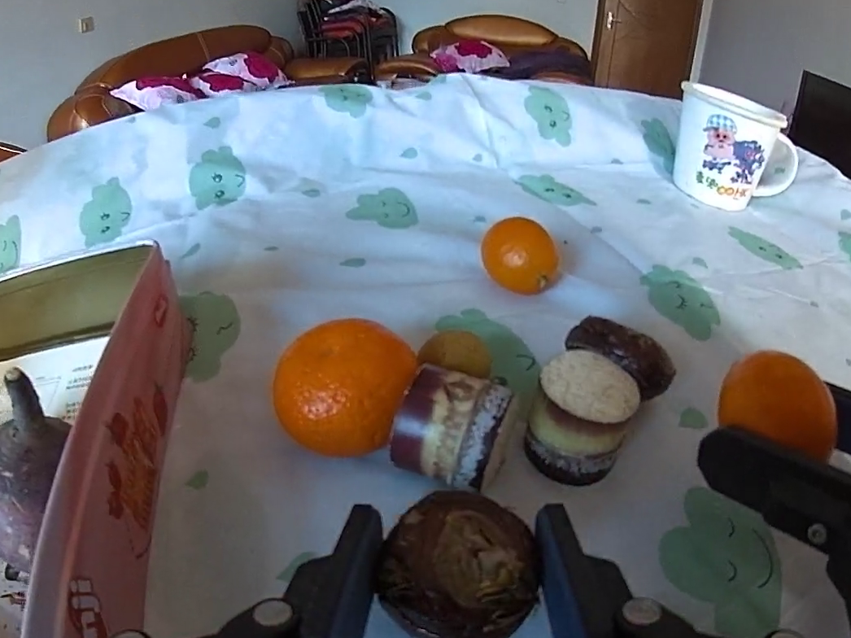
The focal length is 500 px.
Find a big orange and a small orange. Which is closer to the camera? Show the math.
Big orange: pixel (344, 396), depth: about 14.0 cm
Small orange: pixel (521, 256), depth: about 22.1 cm
Depths: 14.0 < 22.1
Closer to the camera: big orange
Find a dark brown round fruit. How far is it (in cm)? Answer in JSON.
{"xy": [458, 579], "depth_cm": 9.7}
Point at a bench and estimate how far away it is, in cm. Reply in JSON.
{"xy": [391, 179], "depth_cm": 33.1}
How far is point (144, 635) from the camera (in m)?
0.065
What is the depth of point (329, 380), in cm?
14.1
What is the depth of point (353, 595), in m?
0.087
